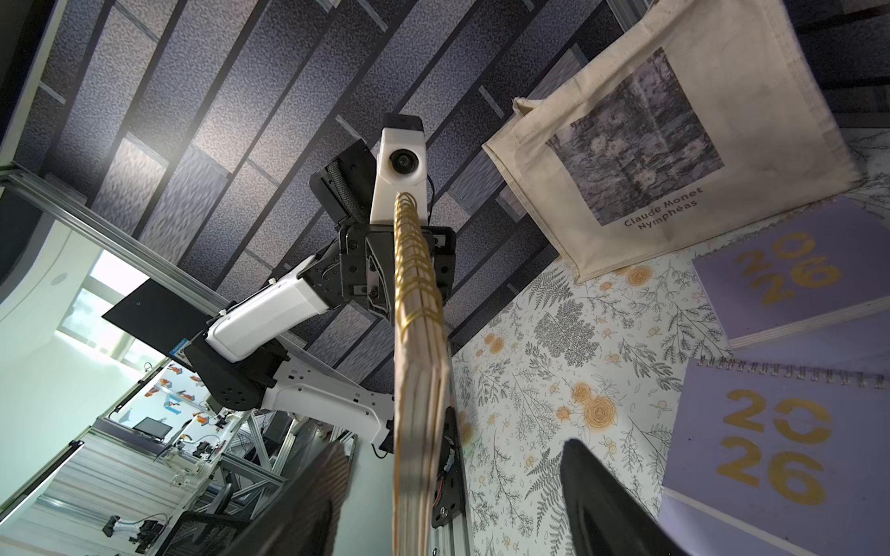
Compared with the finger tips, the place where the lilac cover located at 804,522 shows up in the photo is lower.
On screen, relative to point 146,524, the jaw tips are higher.
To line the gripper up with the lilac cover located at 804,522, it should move 28 cm to the right and 18 cm down.
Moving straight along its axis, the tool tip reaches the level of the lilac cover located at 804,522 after 8 cm.
